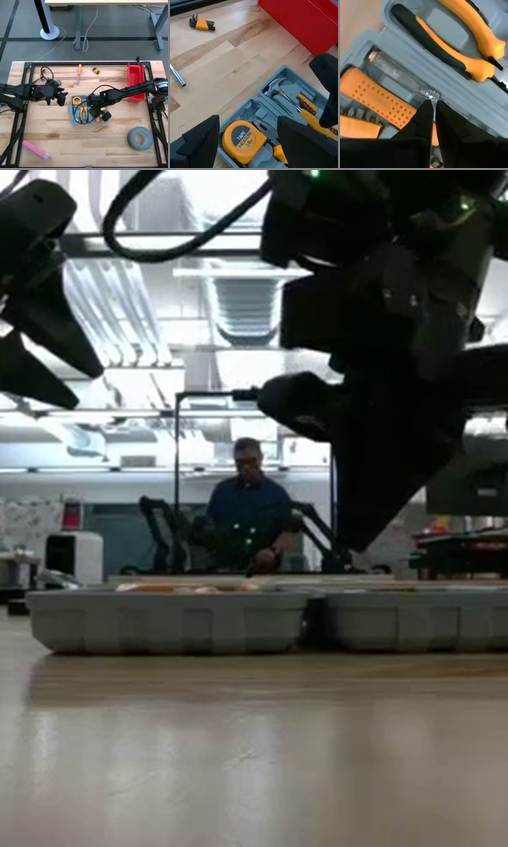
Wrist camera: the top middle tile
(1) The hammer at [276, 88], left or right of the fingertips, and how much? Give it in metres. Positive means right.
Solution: 0.071
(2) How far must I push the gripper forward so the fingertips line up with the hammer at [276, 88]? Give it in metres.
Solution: 0.226
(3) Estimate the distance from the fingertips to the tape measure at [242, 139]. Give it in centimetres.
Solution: 15.1
